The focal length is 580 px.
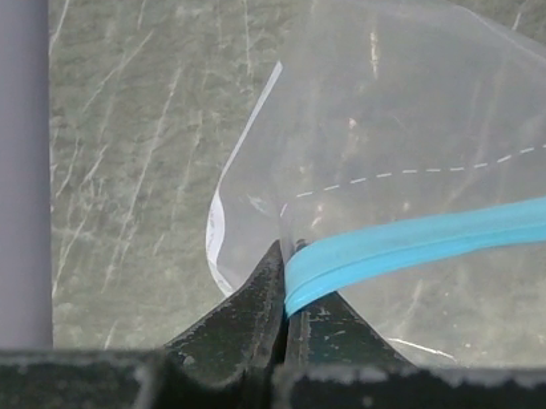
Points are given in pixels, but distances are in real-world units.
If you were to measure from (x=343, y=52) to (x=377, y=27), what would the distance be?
0.097 feet

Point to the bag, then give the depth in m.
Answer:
(424, 117), 0.380 m

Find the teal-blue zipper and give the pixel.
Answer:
(504, 222)

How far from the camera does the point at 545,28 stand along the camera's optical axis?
345 mm

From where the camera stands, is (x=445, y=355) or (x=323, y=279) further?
(x=445, y=355)

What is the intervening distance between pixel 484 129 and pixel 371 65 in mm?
89

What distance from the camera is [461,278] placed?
37.8 centimetres

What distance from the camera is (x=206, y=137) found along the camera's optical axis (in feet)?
1.47

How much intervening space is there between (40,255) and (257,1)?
29.1cm

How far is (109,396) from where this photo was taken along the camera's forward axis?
0.03m

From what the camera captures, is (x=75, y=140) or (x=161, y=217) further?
(x=75, y=140)

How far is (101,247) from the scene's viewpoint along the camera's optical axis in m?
0.50

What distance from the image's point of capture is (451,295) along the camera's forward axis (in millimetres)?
381

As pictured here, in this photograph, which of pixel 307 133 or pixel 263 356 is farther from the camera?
pixel 307 133

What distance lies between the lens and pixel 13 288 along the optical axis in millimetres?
512

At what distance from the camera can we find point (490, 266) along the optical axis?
369 millimetres

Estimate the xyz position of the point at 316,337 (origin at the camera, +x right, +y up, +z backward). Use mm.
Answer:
(7, -20, -86)

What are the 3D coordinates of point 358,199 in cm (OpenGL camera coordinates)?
(6.0, 0.3, -39.8)

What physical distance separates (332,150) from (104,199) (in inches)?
8.10
